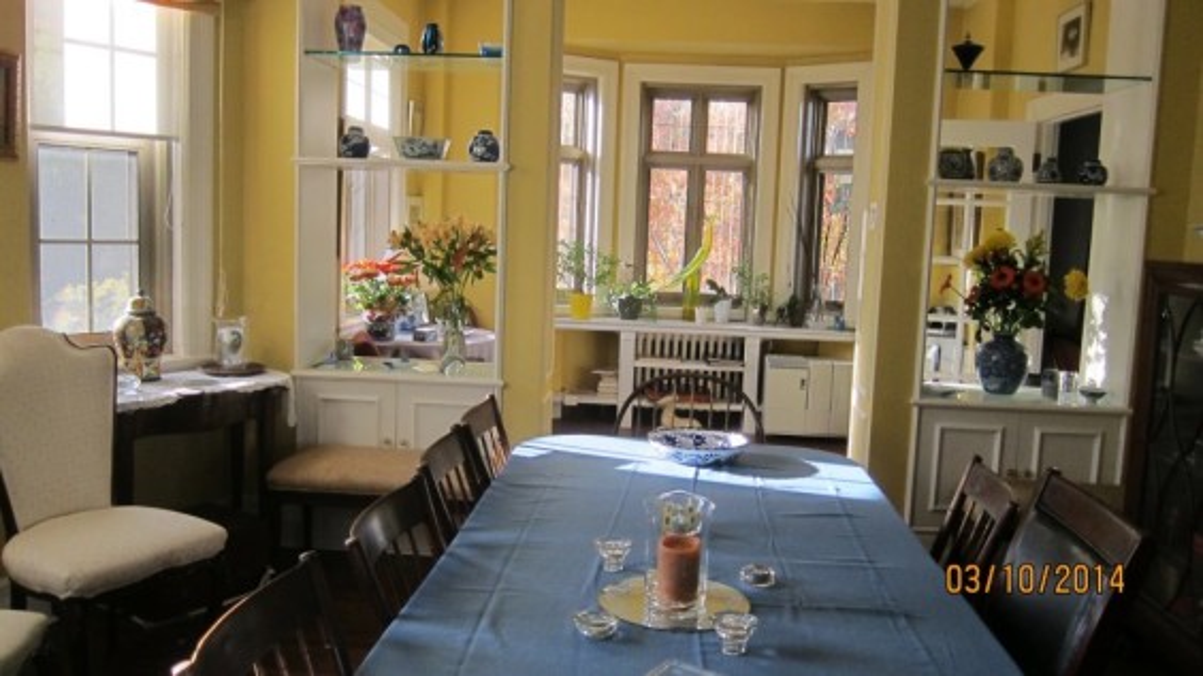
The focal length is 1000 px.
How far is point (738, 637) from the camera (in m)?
1.654
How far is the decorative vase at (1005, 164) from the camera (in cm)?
382.0
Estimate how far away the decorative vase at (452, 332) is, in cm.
406.2
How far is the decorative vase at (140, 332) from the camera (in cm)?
357.8
